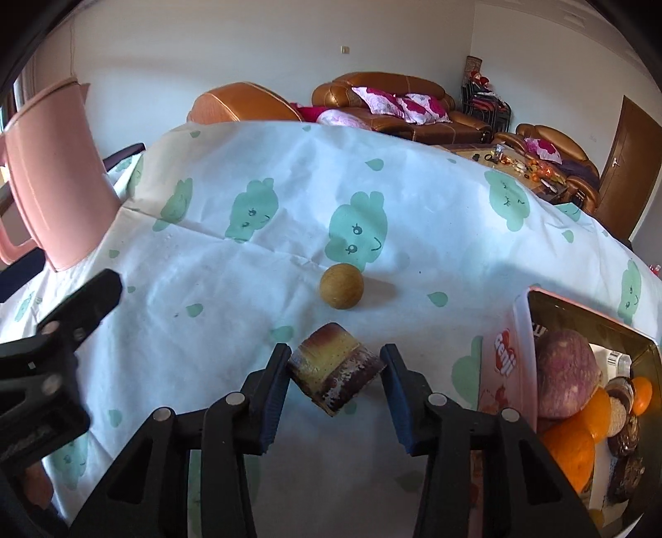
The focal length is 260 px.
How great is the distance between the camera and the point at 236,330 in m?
0.141

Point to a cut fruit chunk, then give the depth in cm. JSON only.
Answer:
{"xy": [334, 369], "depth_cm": 9.1}

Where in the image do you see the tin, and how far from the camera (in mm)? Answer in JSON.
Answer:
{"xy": [513, 331], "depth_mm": 102}

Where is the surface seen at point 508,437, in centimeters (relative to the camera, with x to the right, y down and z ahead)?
(5.0, 4.4, 5.0)

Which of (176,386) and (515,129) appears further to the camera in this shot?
(515,129)

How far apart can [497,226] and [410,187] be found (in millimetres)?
73

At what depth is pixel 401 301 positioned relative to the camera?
0.516 ft

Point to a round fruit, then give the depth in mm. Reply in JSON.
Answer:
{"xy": [341, 292], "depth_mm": 141}

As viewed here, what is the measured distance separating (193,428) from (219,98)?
1285 millimetres

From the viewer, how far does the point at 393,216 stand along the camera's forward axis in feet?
0.582

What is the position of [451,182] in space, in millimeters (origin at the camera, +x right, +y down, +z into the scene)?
(88, -77, 165)

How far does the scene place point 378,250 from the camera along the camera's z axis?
0.178 metres

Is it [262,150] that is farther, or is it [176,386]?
[262,150]

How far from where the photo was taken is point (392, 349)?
10.4 cm

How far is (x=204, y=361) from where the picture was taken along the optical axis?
0.126 m

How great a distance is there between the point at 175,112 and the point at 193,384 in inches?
89.55

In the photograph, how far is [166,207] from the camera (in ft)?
0.725

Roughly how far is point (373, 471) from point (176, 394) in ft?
0.362

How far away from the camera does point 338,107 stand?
6.014ft

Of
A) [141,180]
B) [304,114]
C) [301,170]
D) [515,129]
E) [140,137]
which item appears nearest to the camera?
[301,170]
